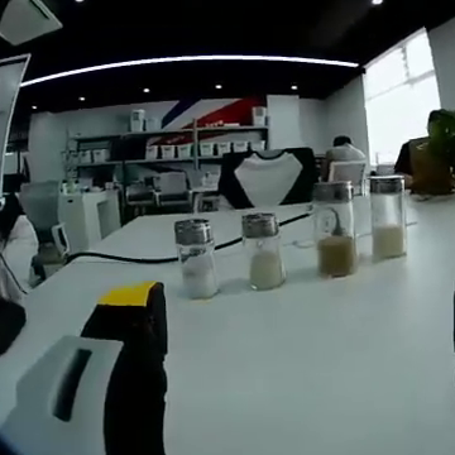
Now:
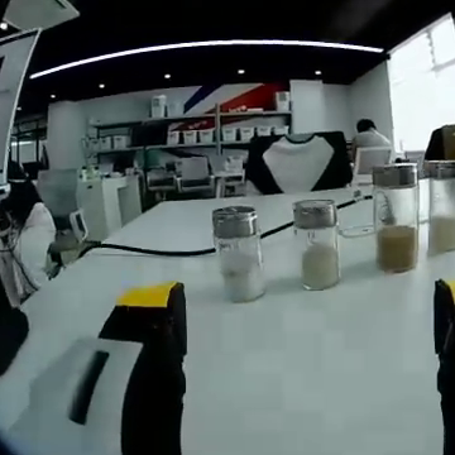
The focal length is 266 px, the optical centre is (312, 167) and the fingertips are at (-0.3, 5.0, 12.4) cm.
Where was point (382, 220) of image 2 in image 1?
[325, 231]
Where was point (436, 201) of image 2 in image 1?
[378, 213]
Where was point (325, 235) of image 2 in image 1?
[270, 244]
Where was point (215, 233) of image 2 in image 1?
[176, 240]
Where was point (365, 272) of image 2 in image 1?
[309, 276]
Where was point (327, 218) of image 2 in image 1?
[270, 228]
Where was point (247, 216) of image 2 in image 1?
[202, 226]
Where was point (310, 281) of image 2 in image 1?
[257, 282]
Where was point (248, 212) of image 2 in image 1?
[202, 223]
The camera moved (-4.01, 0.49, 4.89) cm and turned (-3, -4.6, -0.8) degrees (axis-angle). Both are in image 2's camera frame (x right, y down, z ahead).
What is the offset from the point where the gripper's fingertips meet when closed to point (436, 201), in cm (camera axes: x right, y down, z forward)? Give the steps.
Same point in image 1: (378, 213)
Lens distortion: too large to triangulate
Depth by eye: about 32.6 cm
Right of the camera: about 16.6 cm
Down from the camera: about 4.5 cm
From the fingertips = (right, down, depth) - fingertips = (16.6, 4.5, 32.6) - (-0.3, 5.0, 12.4) = (16.9, -0.5, 20.2) cm
Would closing now pinch that exact spot? no
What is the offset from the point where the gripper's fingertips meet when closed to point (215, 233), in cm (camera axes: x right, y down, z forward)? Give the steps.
Same point in image 1: (176, 240)
Lens distortion: too large to triangulate
Depth by eye: about 23.0 cm
Right of the camera: about -9.0 cm
Down from the camera: about 6.1 cm
From the fingertips = (right, down, depth) - fingertips = (-9.0, 6.1, 23.0) - (-0.3, 5.0, 12.4) = (-8.7, 1.1, 10.6) cm
Would closing now pinch that exact spot? no
